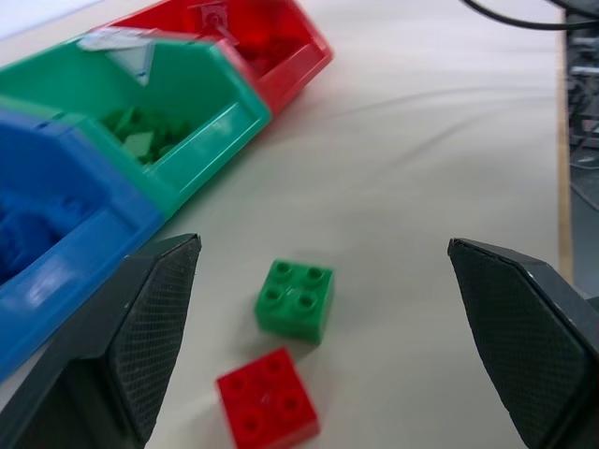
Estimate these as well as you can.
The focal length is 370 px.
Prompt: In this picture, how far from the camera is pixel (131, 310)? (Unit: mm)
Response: 63 mm

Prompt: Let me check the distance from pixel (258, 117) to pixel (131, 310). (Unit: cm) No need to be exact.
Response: 23 cm

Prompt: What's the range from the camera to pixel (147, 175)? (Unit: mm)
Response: 210 mm

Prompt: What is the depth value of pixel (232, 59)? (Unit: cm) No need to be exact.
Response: 28 cm

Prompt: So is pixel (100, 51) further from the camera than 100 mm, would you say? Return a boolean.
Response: true

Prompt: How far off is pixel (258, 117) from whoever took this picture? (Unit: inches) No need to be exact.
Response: 11 in

